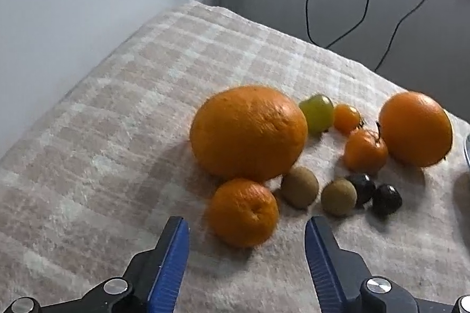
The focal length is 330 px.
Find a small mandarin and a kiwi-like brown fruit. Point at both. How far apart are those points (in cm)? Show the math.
Small mandarin: pixel (242, 212), depth ~ 17.9 cm
Kiwi-like brown fruit: pixel (299, 186), depth ~ 22.8 cm
Offset in the image plane ~ 4.0 cm
Depth offset = 22.8 - 17.9 = 4.9 cm
Straight-line distance = sqrt(offset in the image plane**2 + depth offset**2) = sqrt(4.0**2 + 4.9**2) = 6.3 cm
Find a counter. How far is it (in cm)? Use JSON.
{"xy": [85, 159], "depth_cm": 21.1}
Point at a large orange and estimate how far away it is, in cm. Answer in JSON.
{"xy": [248, 132], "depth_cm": 19.7}
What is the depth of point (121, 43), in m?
0.333
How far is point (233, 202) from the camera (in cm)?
18.2
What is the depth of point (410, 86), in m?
0.700
